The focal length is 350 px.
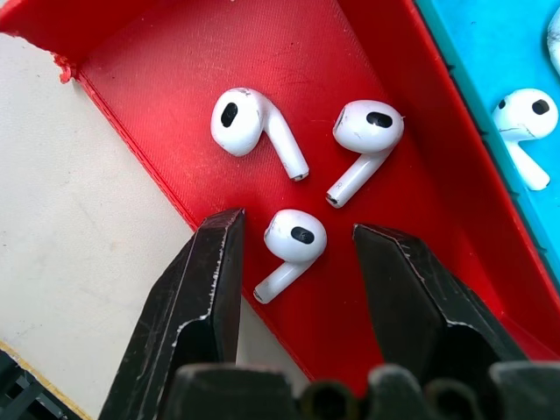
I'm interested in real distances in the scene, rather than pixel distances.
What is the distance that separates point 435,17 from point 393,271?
0.055m

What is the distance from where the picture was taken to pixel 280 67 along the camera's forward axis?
0.096 metres

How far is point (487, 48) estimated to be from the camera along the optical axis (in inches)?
3.85

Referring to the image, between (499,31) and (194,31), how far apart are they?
0.281 feet

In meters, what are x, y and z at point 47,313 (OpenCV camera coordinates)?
(-0.076, 0.034, 0.111)

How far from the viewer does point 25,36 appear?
0.230ft

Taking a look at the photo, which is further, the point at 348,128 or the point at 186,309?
the point at 348,128

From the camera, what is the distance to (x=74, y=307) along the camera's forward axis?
11.1cm

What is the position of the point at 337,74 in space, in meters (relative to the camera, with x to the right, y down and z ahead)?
(0.016, -0.038, 0.097)

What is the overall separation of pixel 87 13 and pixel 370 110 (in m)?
0.071

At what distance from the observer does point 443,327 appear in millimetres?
62

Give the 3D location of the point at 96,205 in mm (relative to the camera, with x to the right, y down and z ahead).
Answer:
(-56, -1, 104)

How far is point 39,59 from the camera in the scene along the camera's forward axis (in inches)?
3.70

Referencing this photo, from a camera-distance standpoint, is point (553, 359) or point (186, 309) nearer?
point (186, 309)

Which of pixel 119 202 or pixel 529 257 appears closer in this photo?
pixel 529 257

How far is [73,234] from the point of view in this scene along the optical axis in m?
0.106

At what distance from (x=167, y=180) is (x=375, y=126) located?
0.200 ft

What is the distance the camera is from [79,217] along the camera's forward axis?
0.343 ft

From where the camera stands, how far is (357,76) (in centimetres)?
9.7

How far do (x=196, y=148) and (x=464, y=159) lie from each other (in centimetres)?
7.1

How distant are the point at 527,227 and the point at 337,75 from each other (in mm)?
61
